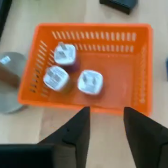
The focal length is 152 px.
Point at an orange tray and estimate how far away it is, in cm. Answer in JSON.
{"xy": [143, 70], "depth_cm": 17.9}
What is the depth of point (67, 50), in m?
0.21
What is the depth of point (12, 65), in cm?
23.1
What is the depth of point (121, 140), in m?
0.20
